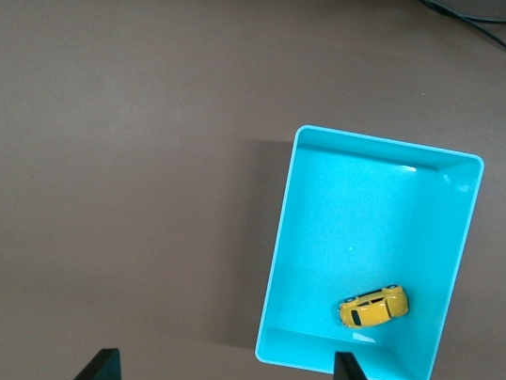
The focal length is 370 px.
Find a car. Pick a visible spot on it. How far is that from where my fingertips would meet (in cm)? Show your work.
Where the fingertips would meet: pixel (230, 359), depth: about 16.4 cm
Car: pixel (373, 307), depth: about 54.5 cm
Forward = object depth - fingertip depth = 54.5 - 16.4 = 38.1 cm
Right of the fingertips: about 19.0 cm
Down from the fingertips: about 6.0 cm
Straight-line distance = sqrt(forward^2 + right^2 + down^2) = sqrt(38.1^2 + 19.0^2 + 6.0^2) = 43.0 cm
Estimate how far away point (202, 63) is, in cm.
55.2
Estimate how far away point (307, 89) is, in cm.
55.1
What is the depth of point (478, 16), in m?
0.53
